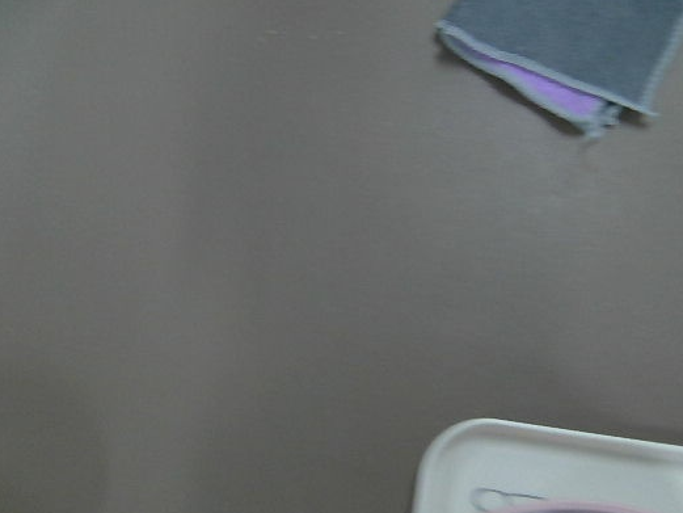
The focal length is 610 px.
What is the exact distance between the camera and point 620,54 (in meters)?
0.358

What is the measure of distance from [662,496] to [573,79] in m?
0.237

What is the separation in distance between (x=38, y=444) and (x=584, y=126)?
1.201ft

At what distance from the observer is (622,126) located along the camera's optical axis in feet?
1.165

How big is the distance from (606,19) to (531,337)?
200mm

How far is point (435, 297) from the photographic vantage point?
1.132 feet

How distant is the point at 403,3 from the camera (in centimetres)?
39.1

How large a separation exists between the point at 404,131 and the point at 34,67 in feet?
0.816

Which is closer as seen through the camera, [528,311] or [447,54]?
[528,311]

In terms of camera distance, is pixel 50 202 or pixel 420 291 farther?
pixel 50 202

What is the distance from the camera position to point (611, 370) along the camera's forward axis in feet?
1.061

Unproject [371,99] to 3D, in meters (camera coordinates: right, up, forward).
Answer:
(0.019, 0.098, 0.379)

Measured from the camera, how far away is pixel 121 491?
340mm

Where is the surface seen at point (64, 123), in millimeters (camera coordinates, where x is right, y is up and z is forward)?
(-177, 85, 399)

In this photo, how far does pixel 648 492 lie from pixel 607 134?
0.202 metres

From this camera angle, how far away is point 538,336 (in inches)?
13.09

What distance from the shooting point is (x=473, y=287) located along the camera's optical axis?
13.52 inches

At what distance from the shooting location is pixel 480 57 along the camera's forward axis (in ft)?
1.213

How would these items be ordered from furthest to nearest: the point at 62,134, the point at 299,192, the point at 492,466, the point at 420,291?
1. the point at 62,134
2. the point at 299,192
3. the point at 420,291
4. the point at 492,466

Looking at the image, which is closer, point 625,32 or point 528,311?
point 528,311

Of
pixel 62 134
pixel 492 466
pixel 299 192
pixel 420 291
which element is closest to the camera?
pixel 492 466

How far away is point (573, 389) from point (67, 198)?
0.322 m

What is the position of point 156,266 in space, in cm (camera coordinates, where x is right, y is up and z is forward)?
(-11.0, -0.6, 36.9)
